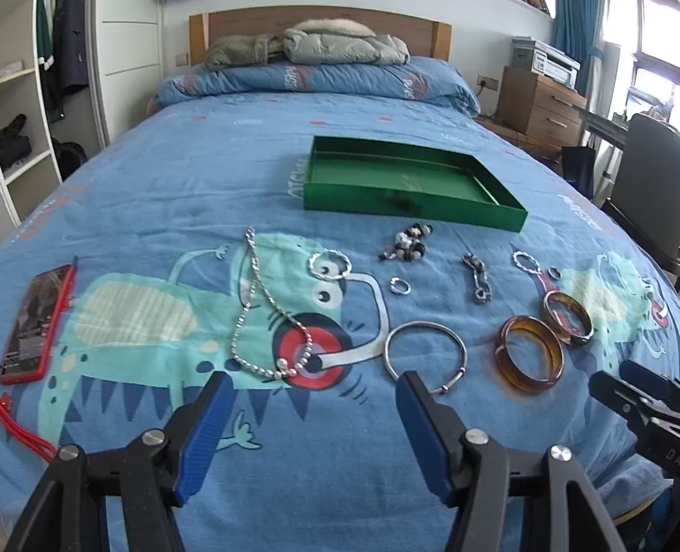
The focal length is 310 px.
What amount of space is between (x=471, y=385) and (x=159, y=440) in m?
0.216

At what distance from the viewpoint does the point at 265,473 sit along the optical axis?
16.1 cm

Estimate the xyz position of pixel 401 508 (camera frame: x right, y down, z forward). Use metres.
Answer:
(0.042, 0.145, 0.153)

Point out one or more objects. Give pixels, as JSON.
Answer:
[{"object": "beaded silver necklace", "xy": [263, 307]}, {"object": "red-cased phone", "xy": [35, 321]}]

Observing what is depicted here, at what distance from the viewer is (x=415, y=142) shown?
669 millimetres

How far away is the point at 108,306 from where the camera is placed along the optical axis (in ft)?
0.780

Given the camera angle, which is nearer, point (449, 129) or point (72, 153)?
point (449, 129)

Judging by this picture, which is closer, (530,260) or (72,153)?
(530,260)

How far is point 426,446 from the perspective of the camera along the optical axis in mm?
80

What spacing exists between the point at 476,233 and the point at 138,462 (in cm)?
39.0

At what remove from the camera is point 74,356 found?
0.634ft

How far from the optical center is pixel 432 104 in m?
1.312

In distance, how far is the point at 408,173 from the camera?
48.4 centimetres

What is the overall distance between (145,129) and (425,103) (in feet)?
3.987

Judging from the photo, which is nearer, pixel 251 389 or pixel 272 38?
pixel 251 389

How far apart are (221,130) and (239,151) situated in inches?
7.93

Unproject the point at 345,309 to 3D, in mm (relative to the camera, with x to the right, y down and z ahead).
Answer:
(5, 28, 262)

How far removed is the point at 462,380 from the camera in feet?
0.713
